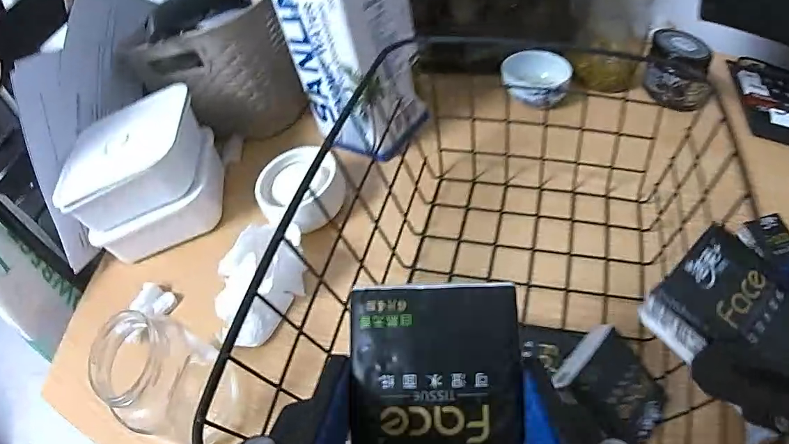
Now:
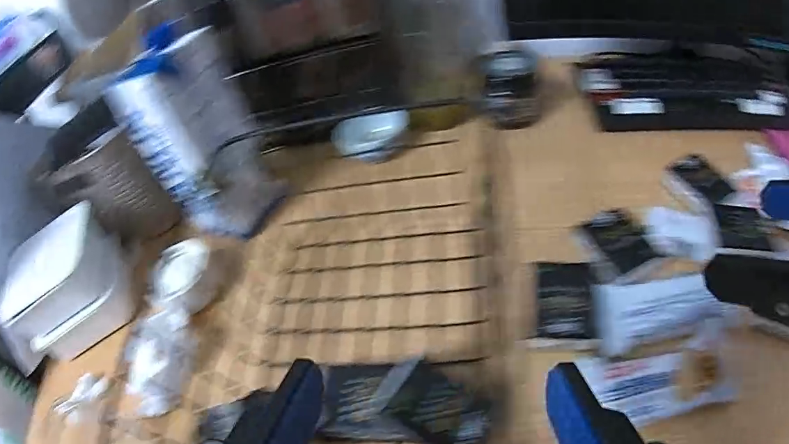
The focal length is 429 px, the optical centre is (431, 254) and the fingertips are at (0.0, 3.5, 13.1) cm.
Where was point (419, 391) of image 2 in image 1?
[612, 369]
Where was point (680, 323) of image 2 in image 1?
out of view
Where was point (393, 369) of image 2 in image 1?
[583, 338]
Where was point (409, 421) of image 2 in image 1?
[597, 402]
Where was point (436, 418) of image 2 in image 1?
[624, 402]
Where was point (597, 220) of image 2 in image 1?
[763, 221]
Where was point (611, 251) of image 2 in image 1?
[773, 254]
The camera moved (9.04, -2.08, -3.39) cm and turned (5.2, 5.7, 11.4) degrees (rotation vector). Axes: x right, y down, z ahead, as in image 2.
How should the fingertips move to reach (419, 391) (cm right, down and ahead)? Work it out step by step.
Same point in image 1: (612, 369)
Lens distortion: too large to triangulate
Depth ≈ 24.0 cm
Right of the camera ≈ -0.7 cm
Down from the camera ≈ 8.0 cm
Offset = (right, down, depth) - fingertips = (-0.7, 8.0, 24.0) - (0.0, 3.5, 13.1) = (-0.7, 4.5, 10.9) cm
Would closing now pinch that exact spot? no
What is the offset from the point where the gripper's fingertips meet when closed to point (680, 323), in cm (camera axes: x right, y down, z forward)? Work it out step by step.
Same point in image 1: out of view, so can't triangulate
Depth ≈ 25.2 cm
Right of the camera ≈ 16.8 cm
Down from the camera ≈ 4.7 cm
Offset = (right, down, depth) - fingertips = (16.8, 4.7, 25.2) - (0.0, 3.5, 13.1) = (16.8, 1.2, 12.1) cm
Would closing now pinch that exact spot? no
